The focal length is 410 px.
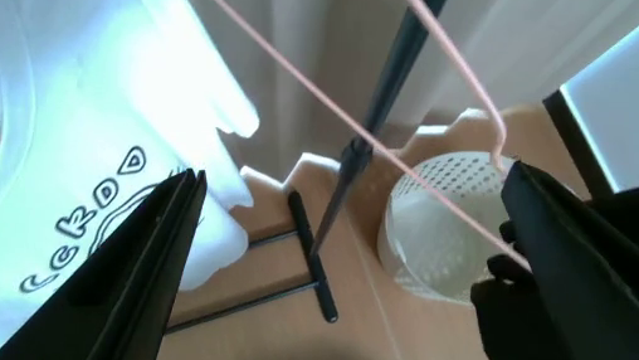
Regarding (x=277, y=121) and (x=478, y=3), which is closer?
(x=478, y=3)

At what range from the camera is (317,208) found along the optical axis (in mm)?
1300

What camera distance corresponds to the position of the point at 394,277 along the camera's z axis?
3.809 feet

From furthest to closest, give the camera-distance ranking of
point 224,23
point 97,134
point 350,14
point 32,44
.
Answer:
1. point 350,14
2. point 224,23
3. point 97,134
4. point 32,44

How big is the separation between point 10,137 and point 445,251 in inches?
47.46

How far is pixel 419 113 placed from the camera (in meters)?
1.151

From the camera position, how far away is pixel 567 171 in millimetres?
1437

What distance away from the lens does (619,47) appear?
1185 millimetres

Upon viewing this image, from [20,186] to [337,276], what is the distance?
101.4 cm

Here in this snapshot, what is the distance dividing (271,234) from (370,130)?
0.913 meters

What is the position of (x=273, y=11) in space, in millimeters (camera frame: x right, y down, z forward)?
(-59, -219, 545)

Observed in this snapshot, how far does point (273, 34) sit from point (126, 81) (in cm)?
26.3

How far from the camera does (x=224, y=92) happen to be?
1.695ft

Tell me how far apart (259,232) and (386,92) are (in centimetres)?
98.7

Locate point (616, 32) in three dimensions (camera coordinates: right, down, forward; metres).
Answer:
(0.788, -0.391, 1.084)

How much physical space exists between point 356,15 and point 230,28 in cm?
22.5

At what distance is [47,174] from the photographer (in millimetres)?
325

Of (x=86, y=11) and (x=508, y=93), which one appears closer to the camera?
(x=86, y=11)

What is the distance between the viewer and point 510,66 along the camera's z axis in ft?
3.589

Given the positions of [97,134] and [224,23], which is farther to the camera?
[224,23]

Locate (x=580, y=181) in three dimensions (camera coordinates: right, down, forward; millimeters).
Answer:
(920, 7, 1424)

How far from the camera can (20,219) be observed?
0.316 m

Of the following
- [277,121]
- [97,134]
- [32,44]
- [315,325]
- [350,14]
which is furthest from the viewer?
[315,325]
